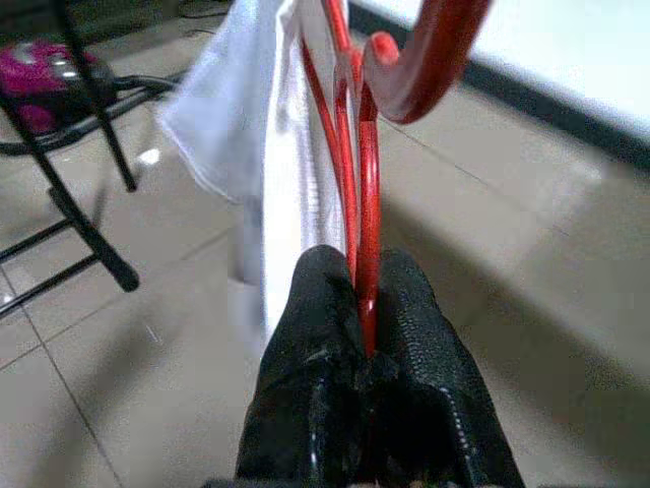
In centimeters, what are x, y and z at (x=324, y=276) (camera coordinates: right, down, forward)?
(0.0, 0.6, 7.3)

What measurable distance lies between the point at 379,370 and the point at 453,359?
1.1 centimetres

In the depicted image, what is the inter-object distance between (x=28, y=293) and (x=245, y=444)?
106.1 centimetres

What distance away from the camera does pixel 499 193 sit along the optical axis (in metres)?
1.104

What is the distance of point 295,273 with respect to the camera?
0.077m

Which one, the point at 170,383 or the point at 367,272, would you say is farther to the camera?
the point at 170,383

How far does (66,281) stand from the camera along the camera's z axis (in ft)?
3.059

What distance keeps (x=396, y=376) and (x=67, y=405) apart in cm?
90.9

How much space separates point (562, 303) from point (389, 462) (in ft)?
3.274

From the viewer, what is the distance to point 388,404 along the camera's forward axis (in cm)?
6.1

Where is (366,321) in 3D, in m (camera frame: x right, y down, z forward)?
(0.008, 0.015, 0.075)

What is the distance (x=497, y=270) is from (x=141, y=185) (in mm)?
951

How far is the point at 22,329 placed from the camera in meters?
0.862

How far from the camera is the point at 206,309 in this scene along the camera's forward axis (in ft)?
2.877

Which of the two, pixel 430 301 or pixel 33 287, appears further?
pixel 33 287

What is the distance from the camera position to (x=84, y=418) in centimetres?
75.2

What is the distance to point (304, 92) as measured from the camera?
0.439 ft

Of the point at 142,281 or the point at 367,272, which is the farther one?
the point at 142,281

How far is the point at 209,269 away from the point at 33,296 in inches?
15.41

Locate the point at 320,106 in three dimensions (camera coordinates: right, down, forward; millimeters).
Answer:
(-1, -41, 126)

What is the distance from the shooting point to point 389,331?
6.8cm
